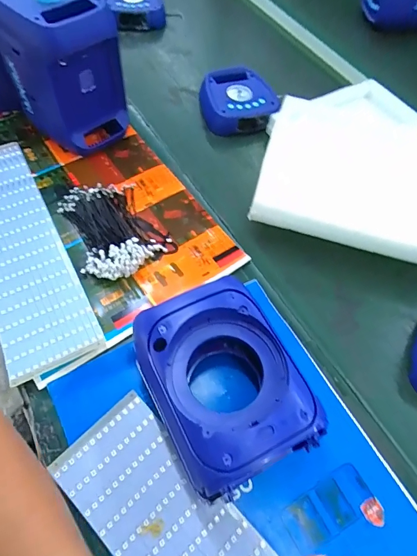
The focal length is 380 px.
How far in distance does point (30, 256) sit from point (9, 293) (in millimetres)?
69

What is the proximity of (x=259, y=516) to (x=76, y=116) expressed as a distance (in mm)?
681

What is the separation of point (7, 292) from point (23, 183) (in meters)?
0.21

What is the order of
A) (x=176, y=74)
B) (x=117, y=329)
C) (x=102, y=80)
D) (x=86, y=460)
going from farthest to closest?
(x=176, y=74) > (x=102, y=80) > (x=117, y=329) > (x=86, y=460)

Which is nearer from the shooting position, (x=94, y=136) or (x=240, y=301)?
(x=240, y=301)

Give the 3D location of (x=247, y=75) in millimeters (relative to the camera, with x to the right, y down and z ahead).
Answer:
(80, -416, 776)

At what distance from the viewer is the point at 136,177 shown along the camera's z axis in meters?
0.68

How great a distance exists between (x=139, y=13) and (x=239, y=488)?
973 mm

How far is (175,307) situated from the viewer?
46.7cm

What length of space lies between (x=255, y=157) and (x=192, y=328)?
0.46 meters

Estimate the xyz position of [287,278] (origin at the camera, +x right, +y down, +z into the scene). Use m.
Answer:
(0.138, 0.001, 0.659)

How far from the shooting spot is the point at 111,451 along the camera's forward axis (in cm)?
46.7

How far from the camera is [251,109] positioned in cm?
74.6

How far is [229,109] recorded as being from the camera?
2.426ft

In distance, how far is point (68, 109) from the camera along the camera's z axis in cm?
65.5

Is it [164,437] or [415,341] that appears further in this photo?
[415,341]

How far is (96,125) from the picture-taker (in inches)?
27.67

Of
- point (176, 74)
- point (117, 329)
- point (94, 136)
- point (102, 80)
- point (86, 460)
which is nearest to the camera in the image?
point (86, 460)

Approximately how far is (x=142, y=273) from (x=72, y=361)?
171mm

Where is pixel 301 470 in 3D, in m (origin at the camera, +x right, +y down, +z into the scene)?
(0.119, 0.245, 0.481)

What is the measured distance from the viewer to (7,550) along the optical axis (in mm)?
234

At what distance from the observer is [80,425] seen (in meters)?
0.49

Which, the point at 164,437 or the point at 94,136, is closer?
the point at 164,437
